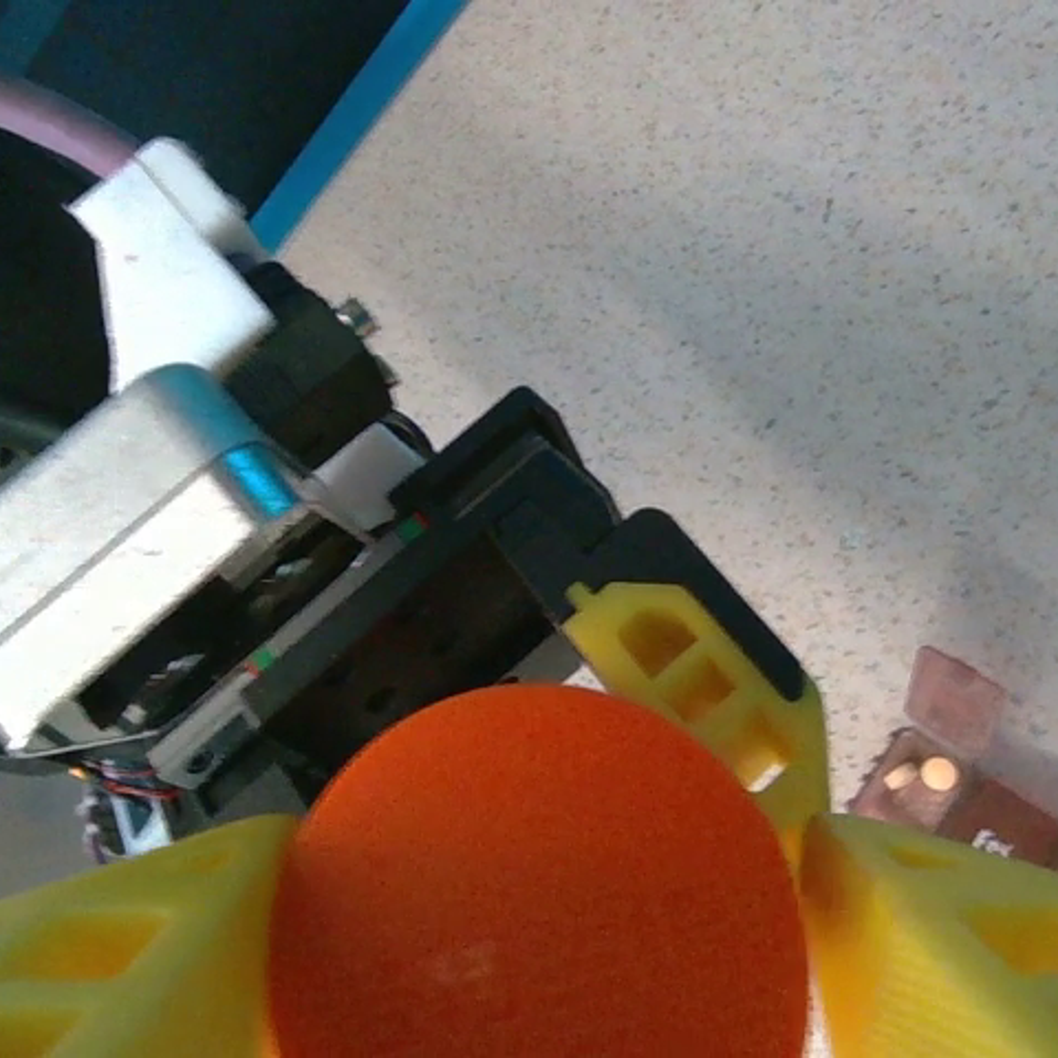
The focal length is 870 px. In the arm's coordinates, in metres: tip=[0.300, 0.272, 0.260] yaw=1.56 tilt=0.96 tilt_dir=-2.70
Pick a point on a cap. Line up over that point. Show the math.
Cap: pixel (541, 884)
Where the gripper would land: (556, 858)
Offset right in the image ≈ 0.007 m
Offset up in the image ≈ -0.003 m
Image right, in the arm's axes = (cos(yaw), sin(yaw)) = (cos(1.56), sin(1.56)) = (0.011, 1.000)
Image up, in the arm's axes = (-sin(yaw), cos(yaw)) = (-1.000, 0.011)
Move = offset right × image right + offset up × image up = 0.007 × (0.011, 1.000) + (-0.003) × (-1.000, 0.011) = (0.003, 0.007) m
New position = tip + move = (0.300, 0.272) + (0.003, 0.007) = (0.303, 0.279) m
Distance to move = √(0.003² + 0.007²) = 0.008 m
Lined up to begin with (within 0.02 m)? 0.008 < 0.02, so yes
